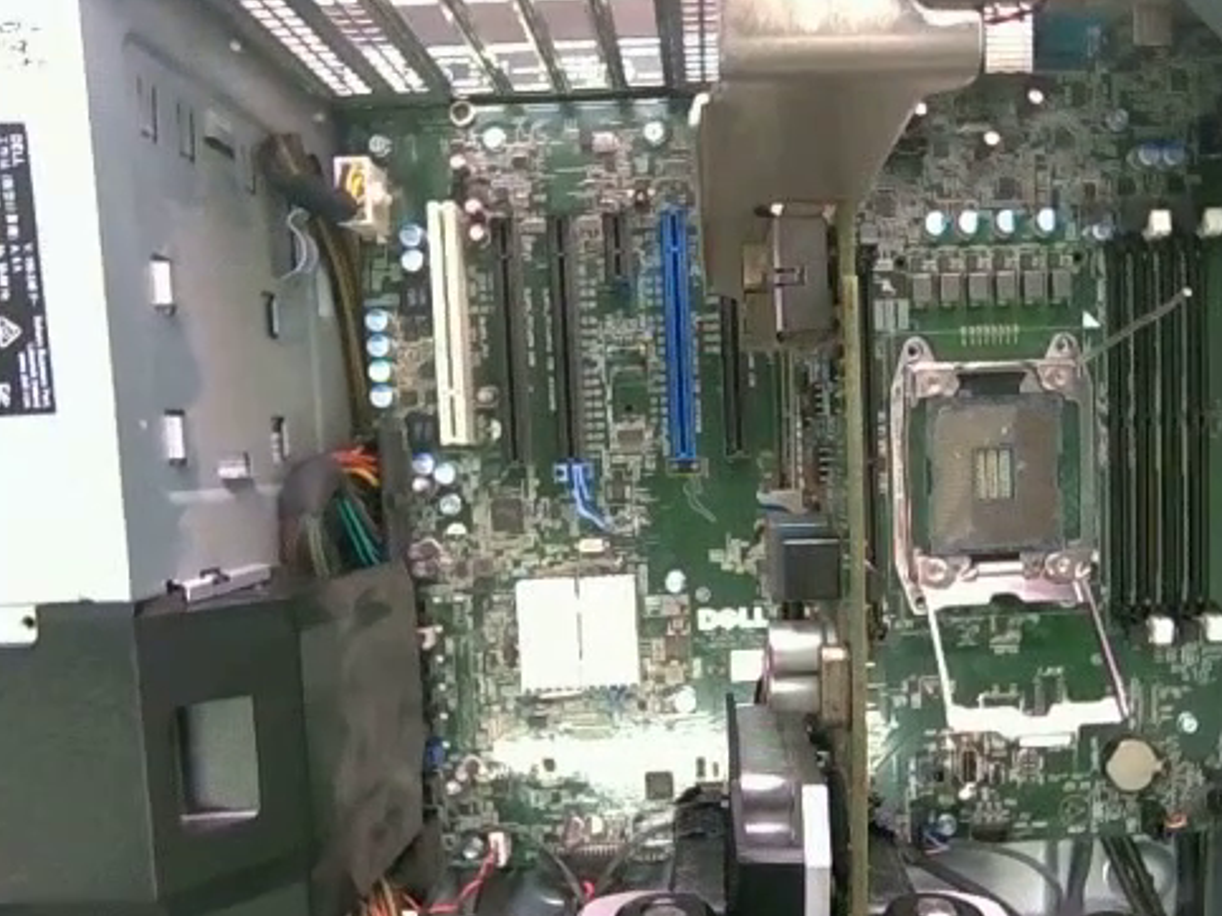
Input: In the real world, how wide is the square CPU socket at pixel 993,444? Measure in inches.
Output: 2.0 in
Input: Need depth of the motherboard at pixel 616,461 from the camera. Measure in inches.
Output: 14.6 in
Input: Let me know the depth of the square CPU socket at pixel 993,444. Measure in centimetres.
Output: 37.2 cm
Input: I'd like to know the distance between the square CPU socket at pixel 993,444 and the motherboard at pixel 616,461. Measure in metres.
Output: 0.140 m
